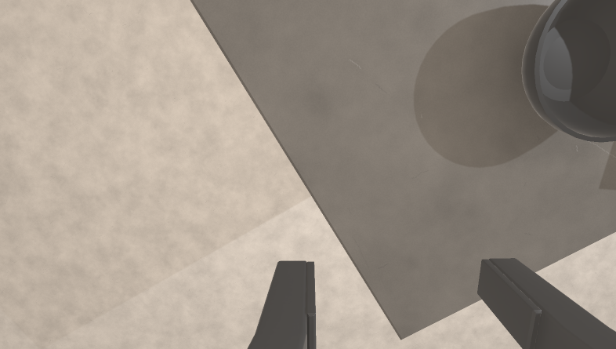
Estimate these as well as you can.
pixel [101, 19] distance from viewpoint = 85.8 cm.
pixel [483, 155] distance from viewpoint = 24.8 cm.
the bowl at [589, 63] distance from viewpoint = 22.9 cm.
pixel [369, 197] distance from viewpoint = 25.5 cm.
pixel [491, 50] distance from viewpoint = 22.9 cm.
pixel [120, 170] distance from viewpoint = 96.0 cm.
